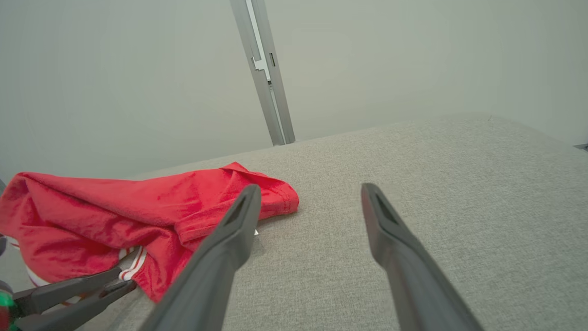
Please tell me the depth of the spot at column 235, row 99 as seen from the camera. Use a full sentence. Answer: The camera sees the spot at column 235, row 99 at a depth of 73.6 centimetres.
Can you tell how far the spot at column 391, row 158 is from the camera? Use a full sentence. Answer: The camera sees the spot at column 391, row 158 at a depth of 35.8 centimetres.
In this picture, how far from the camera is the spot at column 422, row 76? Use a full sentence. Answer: Looking through the camera, the spot at column 422, row 76 is about 70.2 centimetres away.
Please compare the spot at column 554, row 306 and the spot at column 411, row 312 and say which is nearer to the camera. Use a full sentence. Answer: Between the spot at column 554, row 306 and the spot at column 411, row 312, the one that comes first in depth is the spot at column 411, row 312.
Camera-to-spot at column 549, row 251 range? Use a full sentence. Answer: In this image, the depth of the spot at column 549, row 251 is roughly 19.1 centimetres.
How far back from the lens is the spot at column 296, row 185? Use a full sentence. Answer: The spot at column 296, row 185 sits 34.2 centimetres from the camera.
